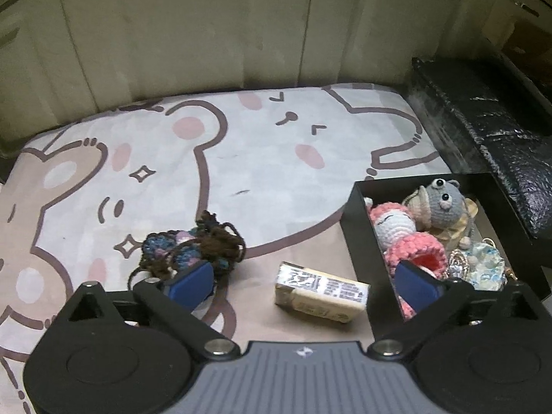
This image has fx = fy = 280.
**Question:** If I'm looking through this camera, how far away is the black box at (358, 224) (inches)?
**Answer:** It's 10.6in away.

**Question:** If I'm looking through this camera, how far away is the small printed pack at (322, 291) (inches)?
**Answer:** It's 8.4in away.

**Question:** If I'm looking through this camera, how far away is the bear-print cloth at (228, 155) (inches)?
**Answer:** It's 13.8in away.

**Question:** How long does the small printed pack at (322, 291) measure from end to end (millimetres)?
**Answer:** Probably 74mm.

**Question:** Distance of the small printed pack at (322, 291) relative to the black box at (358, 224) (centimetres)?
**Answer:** I'd say 8.2cm.

